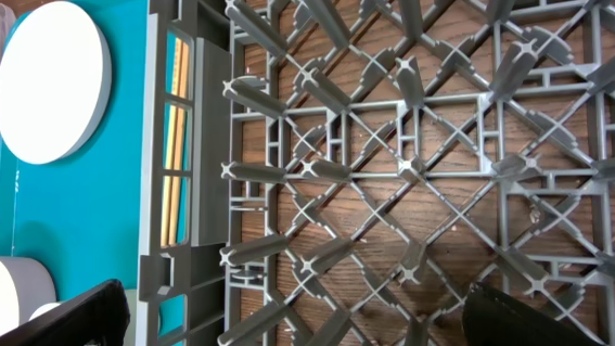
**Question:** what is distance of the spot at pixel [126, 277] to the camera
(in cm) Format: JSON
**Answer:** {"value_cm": 35.2}

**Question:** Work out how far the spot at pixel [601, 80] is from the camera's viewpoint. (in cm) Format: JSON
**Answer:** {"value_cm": 20.6}

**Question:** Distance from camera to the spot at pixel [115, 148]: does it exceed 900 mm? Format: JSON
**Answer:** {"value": false}

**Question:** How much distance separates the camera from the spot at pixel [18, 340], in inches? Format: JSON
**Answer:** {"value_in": 2.4}

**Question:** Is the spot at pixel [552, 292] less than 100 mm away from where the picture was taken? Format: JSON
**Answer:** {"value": false}

